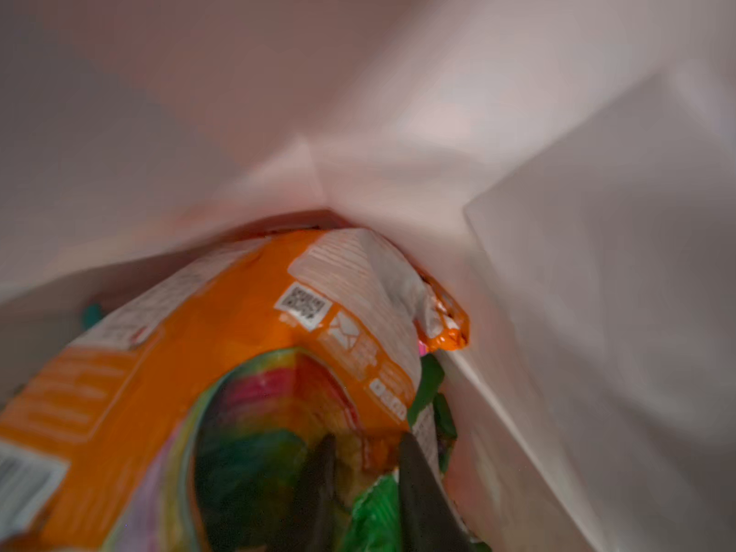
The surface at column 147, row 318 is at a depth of 7.7 centimetres.
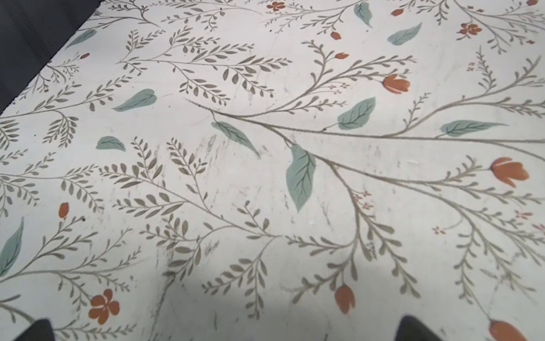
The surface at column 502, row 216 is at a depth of 17.1 centimetres.
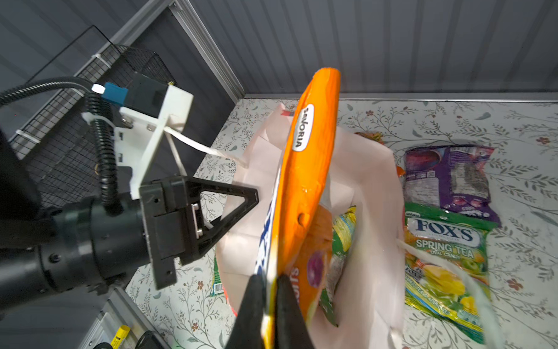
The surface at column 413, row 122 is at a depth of 50.3 centimetres.
